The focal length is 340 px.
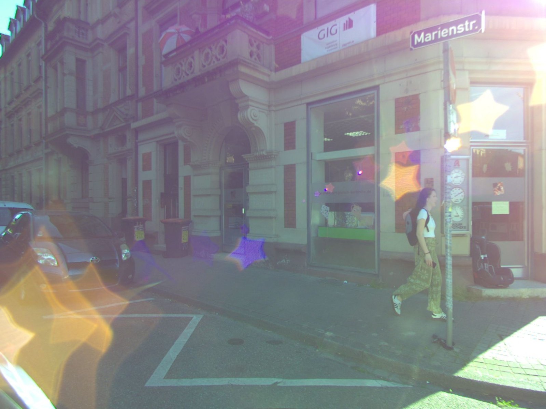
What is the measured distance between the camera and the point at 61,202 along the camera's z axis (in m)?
17.5

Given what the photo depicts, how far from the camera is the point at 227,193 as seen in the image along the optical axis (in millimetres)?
9173

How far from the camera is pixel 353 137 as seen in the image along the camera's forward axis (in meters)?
9.79

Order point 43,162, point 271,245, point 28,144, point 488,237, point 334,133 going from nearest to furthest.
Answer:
point 488,237 < point 271,245 < point 334,133 < point 43,162 < point 28,144

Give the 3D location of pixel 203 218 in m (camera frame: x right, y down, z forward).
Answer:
(-1.88, 0.37, 9.29)

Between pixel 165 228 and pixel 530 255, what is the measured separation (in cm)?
813

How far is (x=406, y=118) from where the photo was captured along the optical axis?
5640 millimetres

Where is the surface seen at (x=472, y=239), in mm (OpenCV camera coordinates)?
(3141, 542, 5254)

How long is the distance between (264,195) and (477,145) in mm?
4273

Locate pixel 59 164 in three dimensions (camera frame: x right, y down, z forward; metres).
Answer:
(-11.38, -2.08, 18.54)

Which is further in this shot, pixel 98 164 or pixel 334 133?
pixel 98 164

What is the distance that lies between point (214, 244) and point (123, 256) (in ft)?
9.85

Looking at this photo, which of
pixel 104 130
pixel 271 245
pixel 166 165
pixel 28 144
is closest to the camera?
pixel 271 245

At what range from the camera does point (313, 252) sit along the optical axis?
700 centimetres

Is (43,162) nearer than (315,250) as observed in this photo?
No

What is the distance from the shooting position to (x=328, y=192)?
6.86m

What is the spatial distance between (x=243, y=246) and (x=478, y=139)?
5648mm

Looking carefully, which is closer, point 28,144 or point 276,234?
point 276,234

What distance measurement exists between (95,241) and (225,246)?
3568 mm

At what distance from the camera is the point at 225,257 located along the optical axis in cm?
909

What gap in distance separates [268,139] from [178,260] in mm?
4087

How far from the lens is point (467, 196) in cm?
520

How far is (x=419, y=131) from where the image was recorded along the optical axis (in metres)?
5.45
